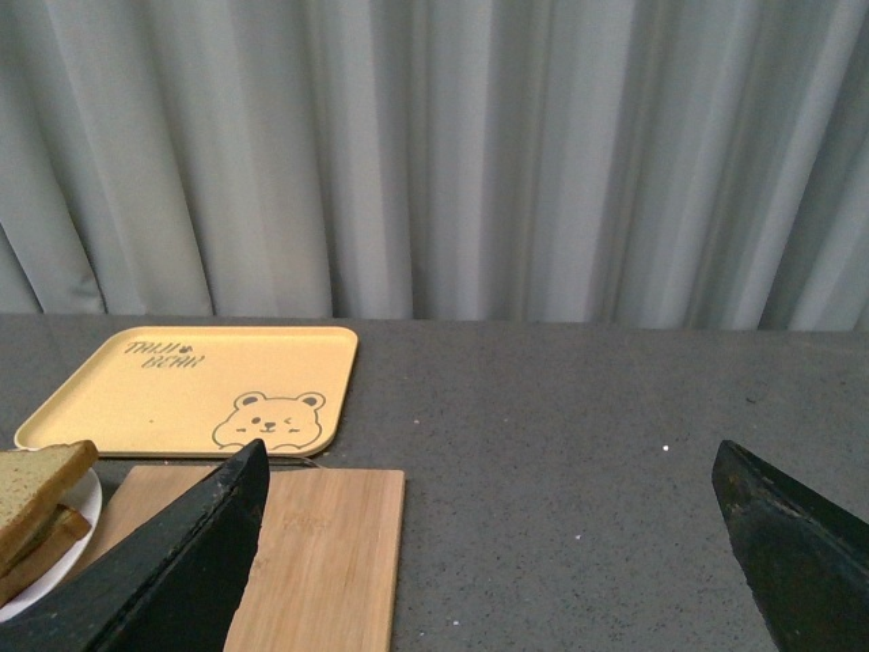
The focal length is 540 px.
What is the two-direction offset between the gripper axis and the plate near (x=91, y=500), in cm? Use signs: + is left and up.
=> +27.8, -25.4
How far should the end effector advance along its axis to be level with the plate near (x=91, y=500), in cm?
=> 22.1
